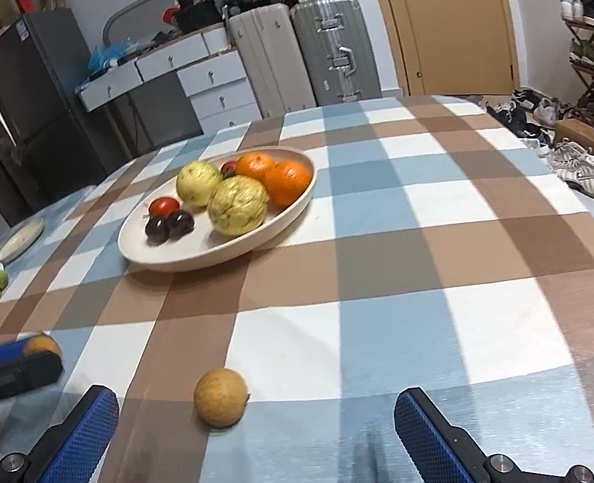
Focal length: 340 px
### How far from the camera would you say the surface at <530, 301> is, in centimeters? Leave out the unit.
20.3

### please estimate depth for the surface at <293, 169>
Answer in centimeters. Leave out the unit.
34.3

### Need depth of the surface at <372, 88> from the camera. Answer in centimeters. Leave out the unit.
209.1

